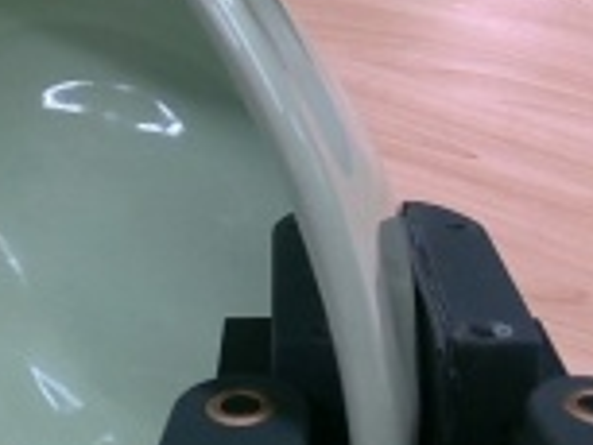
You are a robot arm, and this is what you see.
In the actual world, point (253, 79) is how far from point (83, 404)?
4.4 inches

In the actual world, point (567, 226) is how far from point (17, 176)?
10.1 inches

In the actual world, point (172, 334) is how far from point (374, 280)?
3.4 inches

